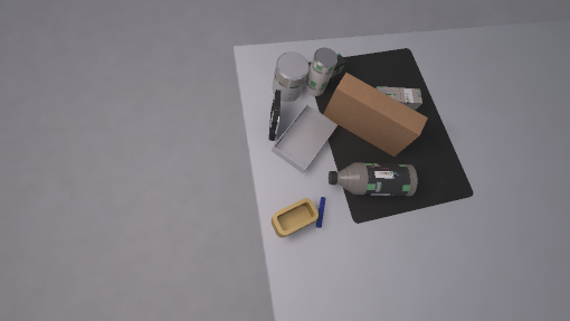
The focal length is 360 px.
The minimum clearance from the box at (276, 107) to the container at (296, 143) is 0.9 centimeters.
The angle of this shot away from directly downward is 20°.
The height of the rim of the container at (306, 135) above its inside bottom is 2.7 centimeters.
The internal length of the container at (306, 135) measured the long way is 13.4 centimeters.
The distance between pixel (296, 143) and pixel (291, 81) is 14.8 centimeters.
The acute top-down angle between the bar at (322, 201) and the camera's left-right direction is 79°.
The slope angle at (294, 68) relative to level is 0°.
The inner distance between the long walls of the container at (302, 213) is 3.4 centimeters.
